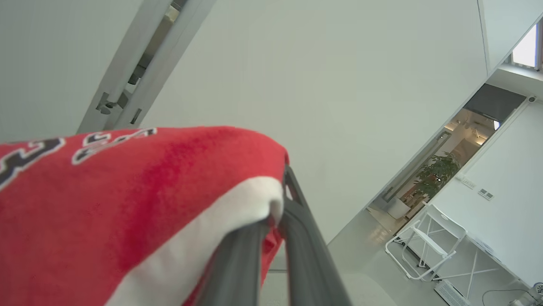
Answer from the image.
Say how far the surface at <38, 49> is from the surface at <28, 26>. 30 mm
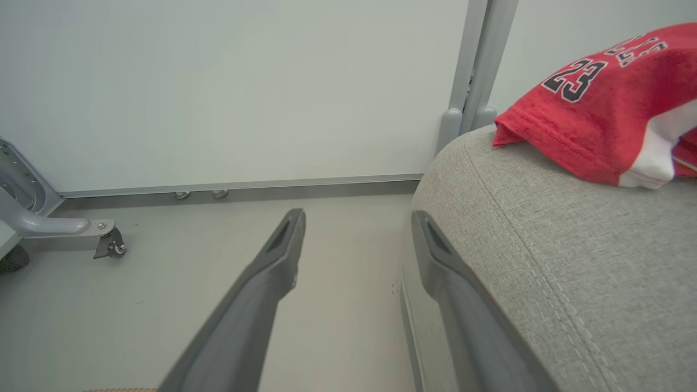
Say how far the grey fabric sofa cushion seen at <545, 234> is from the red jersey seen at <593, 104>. 93 mm
